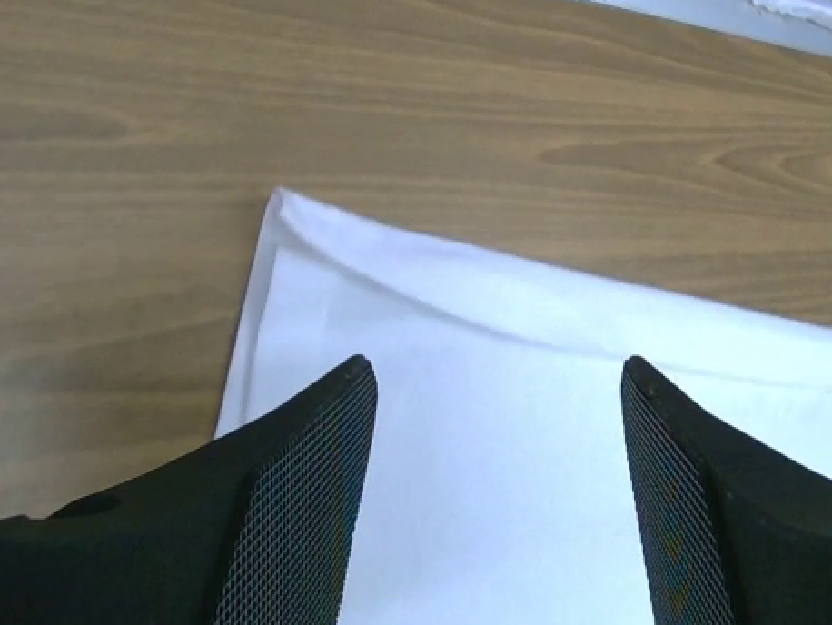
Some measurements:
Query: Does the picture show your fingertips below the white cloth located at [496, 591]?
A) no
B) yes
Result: A)
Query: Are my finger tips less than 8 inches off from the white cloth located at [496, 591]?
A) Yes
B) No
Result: A)
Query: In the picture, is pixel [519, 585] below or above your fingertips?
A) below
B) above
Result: A)
